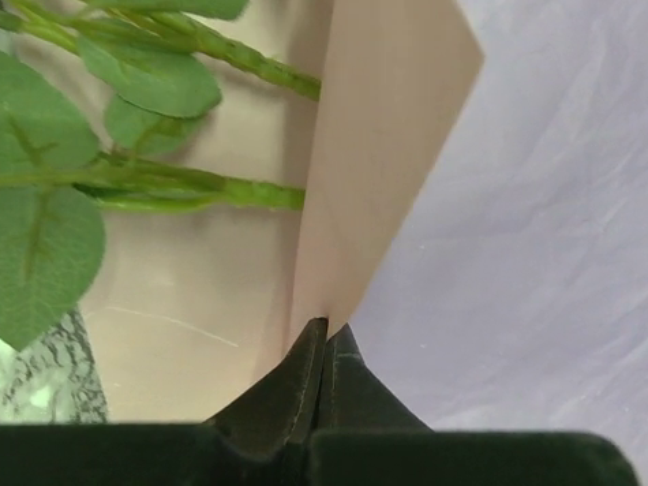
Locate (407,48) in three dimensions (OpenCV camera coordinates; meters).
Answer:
(0.024, -0.055, 0.152)

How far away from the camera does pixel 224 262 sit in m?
0.167

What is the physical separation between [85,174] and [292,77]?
0.060 metres

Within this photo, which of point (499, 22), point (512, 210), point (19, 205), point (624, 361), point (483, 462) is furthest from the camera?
point (624, 361)

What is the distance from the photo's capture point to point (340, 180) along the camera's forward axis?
0.537 ft

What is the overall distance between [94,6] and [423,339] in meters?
0.141

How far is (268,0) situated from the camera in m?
0.148

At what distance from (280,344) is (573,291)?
4.42 inches

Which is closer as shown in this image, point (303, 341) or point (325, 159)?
point (303, 341)

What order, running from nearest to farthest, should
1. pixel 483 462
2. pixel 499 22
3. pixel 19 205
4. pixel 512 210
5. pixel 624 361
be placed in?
pixel 483 462 → pixel 19 205 → pixel 499 22 → pixel 512 210 → pixel 624 361

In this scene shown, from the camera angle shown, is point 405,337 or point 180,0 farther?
point 405,337

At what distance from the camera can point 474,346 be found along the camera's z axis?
7.73 inches

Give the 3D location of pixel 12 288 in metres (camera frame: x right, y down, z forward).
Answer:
(-0.068, 0.010, 0.119)

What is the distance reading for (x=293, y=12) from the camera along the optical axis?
14.9cm

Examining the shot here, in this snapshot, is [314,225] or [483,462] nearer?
[483,462]

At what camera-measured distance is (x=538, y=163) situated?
0.582 feet

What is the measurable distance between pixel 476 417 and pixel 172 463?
19.6 centimetres

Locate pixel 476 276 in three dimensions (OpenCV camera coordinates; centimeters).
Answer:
(5.4, 1.2, 18.7)

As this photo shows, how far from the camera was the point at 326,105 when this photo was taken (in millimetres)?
157

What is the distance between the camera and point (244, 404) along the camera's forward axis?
0.088 metres

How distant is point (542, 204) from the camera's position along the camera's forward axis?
18.3 cm

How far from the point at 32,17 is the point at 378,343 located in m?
0.137

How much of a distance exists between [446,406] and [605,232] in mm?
88
